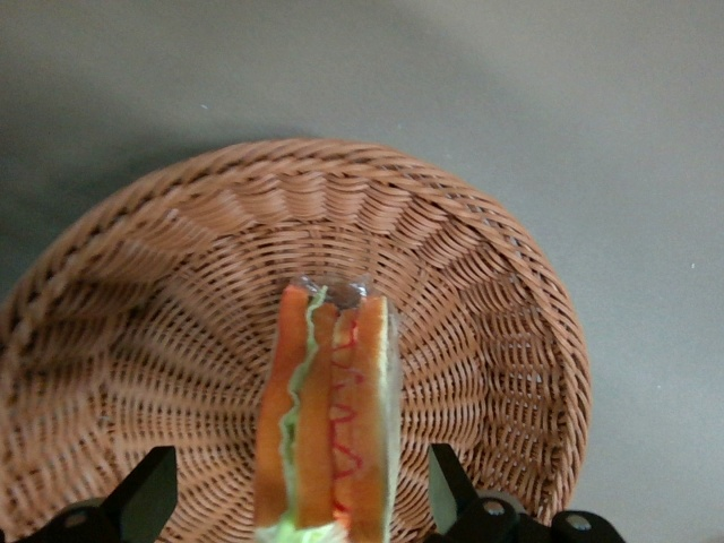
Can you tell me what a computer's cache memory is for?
Cache memory keeps frequently used data close to the processor so it can be reached quickly.
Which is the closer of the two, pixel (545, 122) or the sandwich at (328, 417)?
sandwich at (328, 417)
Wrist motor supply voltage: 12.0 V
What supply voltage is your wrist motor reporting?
My wrist motor is reporting a supply voltage of 12.0 V.
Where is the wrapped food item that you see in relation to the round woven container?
The wrapped food item is in the round woven container.
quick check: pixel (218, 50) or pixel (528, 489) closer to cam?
pixel (218, 50)
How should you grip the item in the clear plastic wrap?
Gently, by its sides, without squashing it.
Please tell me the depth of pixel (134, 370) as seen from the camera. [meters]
0.219
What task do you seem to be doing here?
I seem to be picking up a food item or placing it with my gripper.
